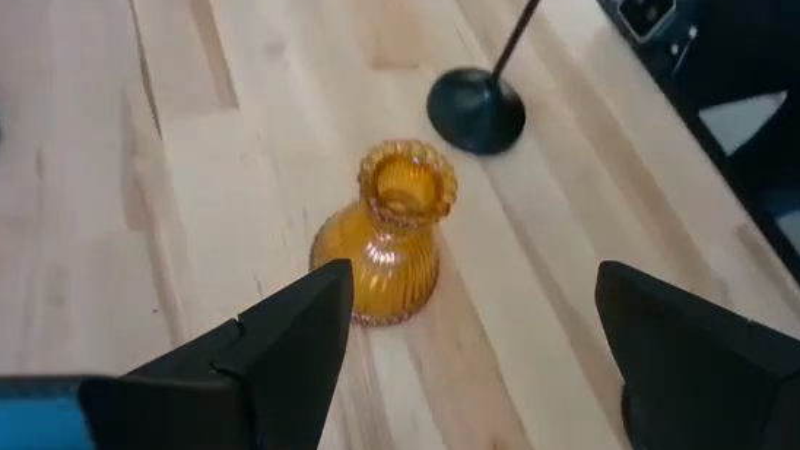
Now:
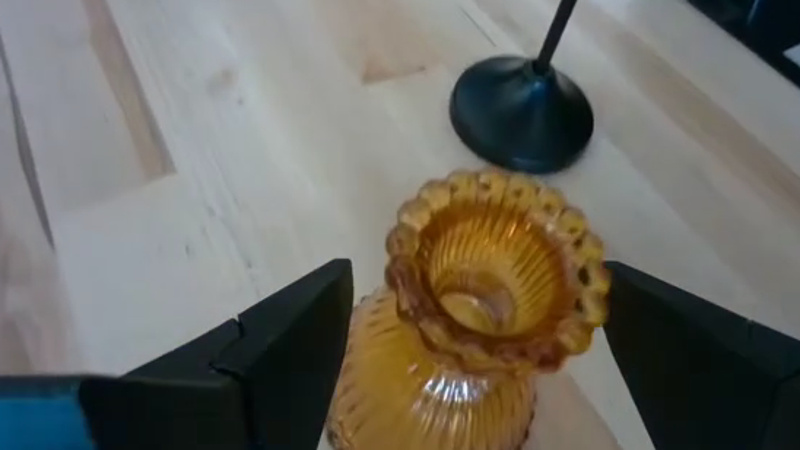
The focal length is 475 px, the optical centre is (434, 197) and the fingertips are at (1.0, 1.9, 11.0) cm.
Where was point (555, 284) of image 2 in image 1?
[436, 196]
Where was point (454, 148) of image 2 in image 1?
[425, 126]
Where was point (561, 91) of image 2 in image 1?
[503, 103]
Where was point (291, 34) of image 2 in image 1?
[326, 23]
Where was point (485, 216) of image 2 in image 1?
[410, 163]
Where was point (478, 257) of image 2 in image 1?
[407, 185]
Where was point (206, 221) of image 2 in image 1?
[254, 143]
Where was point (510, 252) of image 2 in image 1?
[422, 185]
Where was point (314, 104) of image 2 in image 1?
[335, 78]
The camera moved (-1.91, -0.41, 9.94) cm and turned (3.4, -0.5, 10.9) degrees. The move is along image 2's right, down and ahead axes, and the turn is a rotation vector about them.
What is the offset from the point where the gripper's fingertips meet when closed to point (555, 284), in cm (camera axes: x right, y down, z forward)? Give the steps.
Same point in image 1: (436, 196)
Lens distortion: small
With the camera's turn undone = (436, 196) rotated by (-3.4, 0.5, -10.9) degrees = (443, 223)
Disparity in x = 443 - 555 = -112 px
Pixels from centre = 443 - 434 = 9 px
Depth = (focal length × move right - pixels from centre × move ahead) / disparity = (475 × (-1.91) - 9 × 9.94) / (-112) = (-907.25 - 89.46) / (-112) = -996.71 / (-112) = 8.9 cm
Right of the camera = (x - centre x) × depth / focal length = (555 - 434) × 8.9 / 475 = 2.3 cm
Down from the camera = (y - centre y) × depth / focal length = (284 - 197) × 8.9 / 475 = 1.6 cm
From the fingertips = (right, down, depth) - fingertips = (2.3, 1.6, 8.9) - (1.0, 1.9, 11.0) = (1.3, -0.3, -2.1) cm
Would closing now pinch that exact spot? yes
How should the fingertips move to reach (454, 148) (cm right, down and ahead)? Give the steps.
Same point in image 1: (425, 126)
Lens distortion: small
With the camera's turn undone = (425, 126) rotated by (-3.4, 0.5, -10.9) degrees = (419, 157)
Disparity in x = 419 - 454 = -35 px
Pixels from centre = 419 - 434 = -15 px
Depth = (focal length × move right - pixels from centre × move ahead) / disparity = (475 × (-1.91) - (-15) × 9.94) / (-35) = (-907.25 - (-149.1)) / (-35) = -758.15 / (-35) = 21.7 cm
Right of the camera = (x - centre x) × depth / focal length = (454 - 434) × 21.7 / 475 = 0.9 cm
Down from the camera = (y - centre y) × depth / focal length = (148 - 197) × 21.7 / 475 = -2.2 cm
From the fingertips = (right, down, depth) - fingertips = (0.9, -2.2, 21.7) - (1.0, 1.9, 11.0) = (-0.1, -4.1, 10.7) cm
Would closing now pinch that exact spot? no
